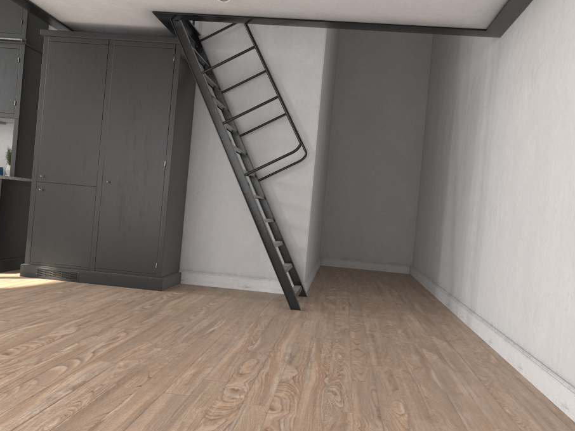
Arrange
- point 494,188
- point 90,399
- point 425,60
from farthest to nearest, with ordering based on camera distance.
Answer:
point 425,60, point 494,188, point 90,399

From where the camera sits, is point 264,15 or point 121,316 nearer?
point 121,316

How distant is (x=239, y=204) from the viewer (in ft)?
19.1

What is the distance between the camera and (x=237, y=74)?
5.82 meters

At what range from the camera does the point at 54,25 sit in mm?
5456

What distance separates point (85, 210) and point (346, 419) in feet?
12.4

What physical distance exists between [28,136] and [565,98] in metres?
5.01

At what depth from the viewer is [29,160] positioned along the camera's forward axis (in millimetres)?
5877

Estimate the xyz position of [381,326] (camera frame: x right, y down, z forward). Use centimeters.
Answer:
(75, 88, 448)

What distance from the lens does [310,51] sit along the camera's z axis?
5739mm

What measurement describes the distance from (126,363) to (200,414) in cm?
77

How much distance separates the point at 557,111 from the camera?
322 centimetres

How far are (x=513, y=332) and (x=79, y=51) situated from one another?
4495 millimetres

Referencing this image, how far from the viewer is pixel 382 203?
9196mm

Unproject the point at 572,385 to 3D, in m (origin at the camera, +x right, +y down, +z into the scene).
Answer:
(1.37, 0.81, 2.69)

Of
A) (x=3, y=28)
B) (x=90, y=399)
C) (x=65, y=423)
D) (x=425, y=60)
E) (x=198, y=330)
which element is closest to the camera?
(x=65, y=423)

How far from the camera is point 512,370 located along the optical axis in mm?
3432

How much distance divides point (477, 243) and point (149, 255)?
2969mm

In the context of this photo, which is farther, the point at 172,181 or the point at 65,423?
the point at 172,181

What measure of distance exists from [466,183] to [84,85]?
3806 millimetres

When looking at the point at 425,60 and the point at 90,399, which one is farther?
the point at 425,60

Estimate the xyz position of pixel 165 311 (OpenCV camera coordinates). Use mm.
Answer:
(-932, 737, 4317)

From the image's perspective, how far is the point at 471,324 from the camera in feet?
15.5
